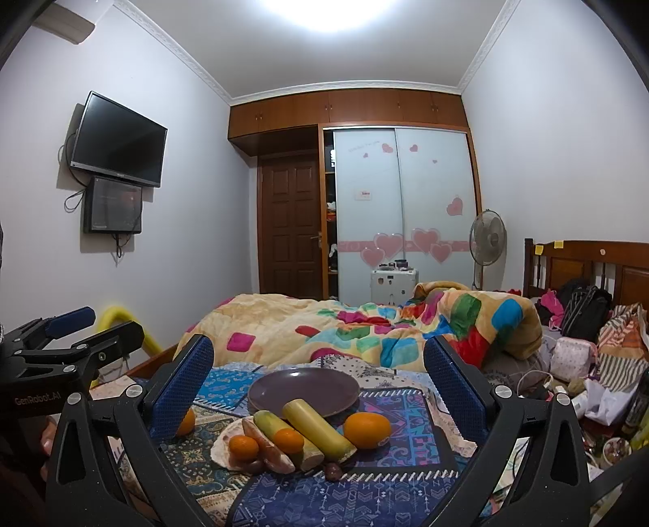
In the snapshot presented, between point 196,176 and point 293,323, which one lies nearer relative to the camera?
point 293,323

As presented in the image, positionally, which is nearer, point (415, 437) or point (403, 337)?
point (415, 437)

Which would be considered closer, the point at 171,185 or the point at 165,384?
the point at 165,384

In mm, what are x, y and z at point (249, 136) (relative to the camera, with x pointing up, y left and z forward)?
(1426, 723, 2353)

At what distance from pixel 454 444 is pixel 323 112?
8.706 feet

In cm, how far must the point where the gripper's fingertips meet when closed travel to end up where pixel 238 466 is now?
23.9

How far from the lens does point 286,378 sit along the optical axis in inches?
18.58

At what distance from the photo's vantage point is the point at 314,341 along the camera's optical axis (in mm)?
706

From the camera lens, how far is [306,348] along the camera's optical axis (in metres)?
0.686

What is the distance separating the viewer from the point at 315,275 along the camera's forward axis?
2912mm

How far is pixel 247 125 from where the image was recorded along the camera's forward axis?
2.314 meters

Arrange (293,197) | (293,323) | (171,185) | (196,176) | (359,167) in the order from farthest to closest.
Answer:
(293,197) → (359,167) → (196,176) → (171,185) → (293,323)

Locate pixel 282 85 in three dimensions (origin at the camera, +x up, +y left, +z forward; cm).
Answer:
(194.2, 36.6, 211.5)

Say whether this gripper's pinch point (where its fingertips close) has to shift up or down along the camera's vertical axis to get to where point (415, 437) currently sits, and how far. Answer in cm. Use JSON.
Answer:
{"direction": "down", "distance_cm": 19.7}

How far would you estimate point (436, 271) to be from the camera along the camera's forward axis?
83.53 inches

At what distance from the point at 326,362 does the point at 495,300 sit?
53.2 centimetres

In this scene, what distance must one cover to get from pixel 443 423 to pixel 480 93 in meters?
2.543

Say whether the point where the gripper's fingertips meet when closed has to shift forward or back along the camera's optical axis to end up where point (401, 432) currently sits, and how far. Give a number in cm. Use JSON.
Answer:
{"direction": "forward", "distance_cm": 16.0}

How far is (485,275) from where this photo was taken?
5.907 feet

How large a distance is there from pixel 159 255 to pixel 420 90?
111.90 inches

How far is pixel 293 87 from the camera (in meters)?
2.157

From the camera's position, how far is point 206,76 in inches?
66.32

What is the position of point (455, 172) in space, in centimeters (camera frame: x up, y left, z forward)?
(92.6, -132.9, 202.6)

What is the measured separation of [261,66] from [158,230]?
174.6cm

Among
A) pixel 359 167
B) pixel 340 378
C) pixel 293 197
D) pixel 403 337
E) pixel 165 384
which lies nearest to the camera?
pixel 165 384

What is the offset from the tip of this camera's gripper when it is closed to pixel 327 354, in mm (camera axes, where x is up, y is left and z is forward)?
(-190, -27, 509)

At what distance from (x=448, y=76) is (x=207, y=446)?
9.795 ft
